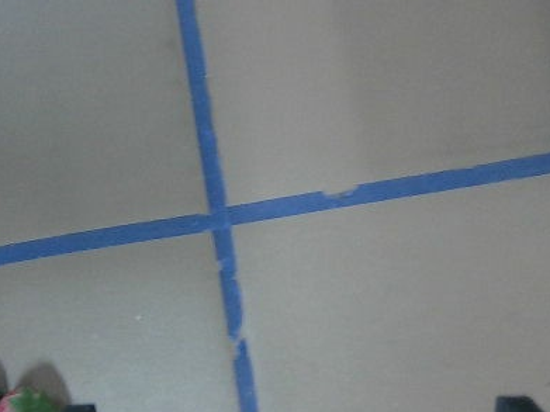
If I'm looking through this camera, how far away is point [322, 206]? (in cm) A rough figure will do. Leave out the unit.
33
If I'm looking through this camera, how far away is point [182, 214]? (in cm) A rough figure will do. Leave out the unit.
33
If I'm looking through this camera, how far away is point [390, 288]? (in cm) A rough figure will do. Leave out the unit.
33
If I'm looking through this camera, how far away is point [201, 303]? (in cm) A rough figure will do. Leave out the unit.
34
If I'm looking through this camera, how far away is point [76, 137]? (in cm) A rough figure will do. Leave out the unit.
33
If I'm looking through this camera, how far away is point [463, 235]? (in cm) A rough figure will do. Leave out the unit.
33
